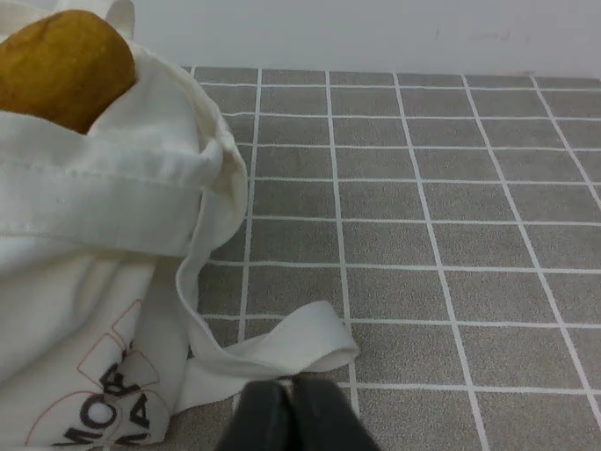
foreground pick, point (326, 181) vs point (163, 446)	point (163, 446)
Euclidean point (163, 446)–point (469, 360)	14 cm
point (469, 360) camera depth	35 cm
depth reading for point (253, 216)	44 cm
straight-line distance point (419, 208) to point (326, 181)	6 cm
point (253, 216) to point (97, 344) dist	19 cm
